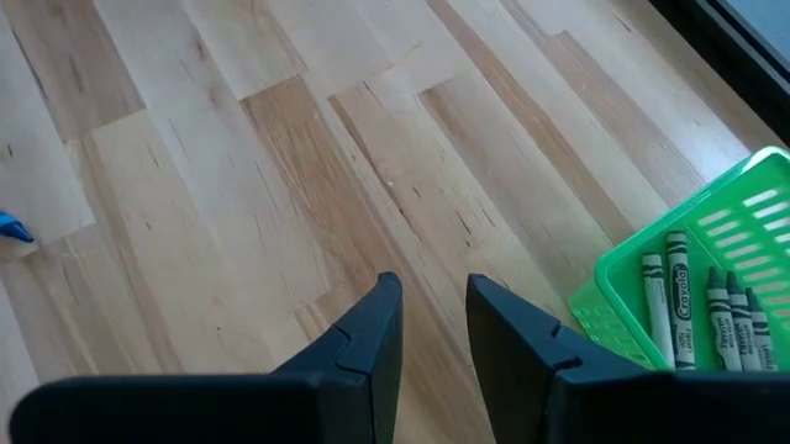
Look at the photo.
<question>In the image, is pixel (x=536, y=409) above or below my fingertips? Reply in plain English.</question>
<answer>In the image, pixel (x=536, y=409) is below the fingertips.</answer>
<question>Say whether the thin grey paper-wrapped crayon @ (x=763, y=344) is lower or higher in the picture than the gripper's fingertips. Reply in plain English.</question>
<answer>The thin grey paper-wrapped crayon @ (x=763, y=344) is lower in the picture.</answer>
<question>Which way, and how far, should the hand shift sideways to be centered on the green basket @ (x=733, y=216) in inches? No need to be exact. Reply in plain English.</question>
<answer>Roughly 6 inches right.</answer>
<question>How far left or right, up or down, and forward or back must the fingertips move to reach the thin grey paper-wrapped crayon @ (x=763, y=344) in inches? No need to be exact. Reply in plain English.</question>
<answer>7 inches right, 3 inches down and 3 inches forward in the gripper frame.</answer>
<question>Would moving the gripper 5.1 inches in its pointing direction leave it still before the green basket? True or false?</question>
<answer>false</answer>
